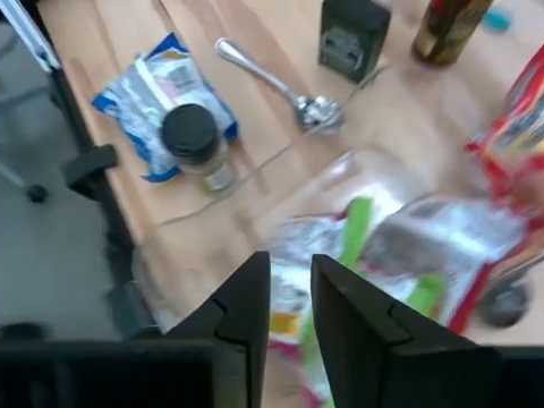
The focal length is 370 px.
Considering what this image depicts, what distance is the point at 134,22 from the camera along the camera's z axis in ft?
1.45

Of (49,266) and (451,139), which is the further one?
(49,266)

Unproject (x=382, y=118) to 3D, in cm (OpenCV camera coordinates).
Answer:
(11.3, -8.7, 38.0)

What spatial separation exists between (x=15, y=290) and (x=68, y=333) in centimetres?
25.1

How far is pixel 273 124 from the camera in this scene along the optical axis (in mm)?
388

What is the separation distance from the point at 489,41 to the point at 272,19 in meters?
0.23

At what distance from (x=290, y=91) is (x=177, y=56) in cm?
12.2

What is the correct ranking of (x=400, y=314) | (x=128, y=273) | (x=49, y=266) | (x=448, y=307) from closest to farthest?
(x=400, y=314) → (x=448, y=307) → (x=128, y=273) → (x=49, y=266)

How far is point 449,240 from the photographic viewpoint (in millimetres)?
237

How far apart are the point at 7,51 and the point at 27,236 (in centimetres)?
78.4

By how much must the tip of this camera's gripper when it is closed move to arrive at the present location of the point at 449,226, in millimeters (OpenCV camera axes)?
(110, -5, 136)

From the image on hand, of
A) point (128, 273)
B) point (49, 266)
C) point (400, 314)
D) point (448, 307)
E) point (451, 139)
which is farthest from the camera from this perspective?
point (49, 266)

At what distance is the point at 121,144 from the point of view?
0.39 metres

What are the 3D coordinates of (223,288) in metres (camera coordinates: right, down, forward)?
(-0.010, 0.018, 0.079)

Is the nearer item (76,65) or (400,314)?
(400,314)

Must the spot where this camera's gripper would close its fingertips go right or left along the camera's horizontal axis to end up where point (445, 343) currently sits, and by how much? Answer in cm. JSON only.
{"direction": "right", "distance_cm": 2.1}

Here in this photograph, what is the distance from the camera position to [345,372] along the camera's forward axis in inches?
3.02

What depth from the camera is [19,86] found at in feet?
4.55

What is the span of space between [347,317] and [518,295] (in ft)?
0.98

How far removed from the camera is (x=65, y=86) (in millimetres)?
422

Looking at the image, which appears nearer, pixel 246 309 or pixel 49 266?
pixel 246 309

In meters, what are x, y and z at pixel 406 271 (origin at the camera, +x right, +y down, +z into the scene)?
(0.085, 0.043, 0.235)

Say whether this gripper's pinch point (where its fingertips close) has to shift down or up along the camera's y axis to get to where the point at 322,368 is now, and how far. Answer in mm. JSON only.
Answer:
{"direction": "down", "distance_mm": 75}

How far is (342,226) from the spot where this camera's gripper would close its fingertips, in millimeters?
139

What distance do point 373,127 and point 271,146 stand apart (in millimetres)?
105

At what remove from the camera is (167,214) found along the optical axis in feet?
1.21

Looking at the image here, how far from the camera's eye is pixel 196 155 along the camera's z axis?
0.902ft
